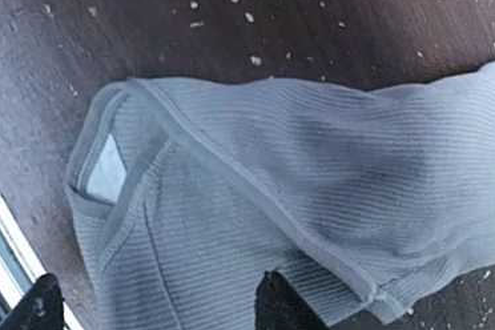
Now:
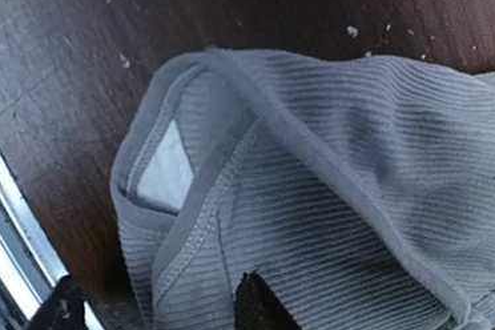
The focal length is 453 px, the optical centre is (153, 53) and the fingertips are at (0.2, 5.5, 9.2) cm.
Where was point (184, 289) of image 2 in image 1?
[121, 262]
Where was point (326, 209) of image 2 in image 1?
[234, 203]
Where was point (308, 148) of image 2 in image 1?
[205, 149]
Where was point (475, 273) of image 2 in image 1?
[379, 258]
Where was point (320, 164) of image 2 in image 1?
[215, 161]
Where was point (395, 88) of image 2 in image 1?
[286, 103]
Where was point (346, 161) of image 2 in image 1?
[238, 161]
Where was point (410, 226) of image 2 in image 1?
[306, 216]
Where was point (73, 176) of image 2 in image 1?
[38, 179]
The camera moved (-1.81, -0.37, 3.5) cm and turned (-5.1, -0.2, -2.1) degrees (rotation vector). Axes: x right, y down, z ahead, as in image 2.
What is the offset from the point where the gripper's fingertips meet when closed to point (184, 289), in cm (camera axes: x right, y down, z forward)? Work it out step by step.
Same point in image 1: (121, 262)
Lens distortion: noticeable, but triangulation still works here
Corrected for the turn = (121, 262) rotated by (5.1, 0.2, 2.1) degrees = (117, 214)
Disparity in y = 214 - 289 = -75 px
Pixels from centre = 214 - 53 = 161 px
Depth = (focal length * move down - pixels from centre * move ahead) / disparity = (453 * (-0.37) - 161 * 3.5) / (-75) = (-167.61 - 563.5) / (-75) = -731.11 / (-75) = 9.7 cm
Right of the camera ~ 0.7 cm
Down from the camera ~ 5.6 cm
Offset = (right, down, depth) - fingertips = (0.7, 5.6, 9.7) - (0.2, 5.5, 9.2) = (0.5, 0.1, 0.5) cm
If I closed now, would that point be between the fingertips? yes
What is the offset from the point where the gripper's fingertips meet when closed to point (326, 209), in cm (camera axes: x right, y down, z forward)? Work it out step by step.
Same point in image 1: (234, 203)
Lens distortion: too large to triangulate
Depth ~ 9.9 cm
Right of the camera ~ 4.1 cm
Down from the camera ~ 3.7 cm
Offset = (right, down, depth) - fingertips = (4.1, 3.7, 9.9) - (0.2, 5.5, 9.2) = (3.9, -1.8, 0.7) cm
If I closed now, would that point be between the fingertips? maybe
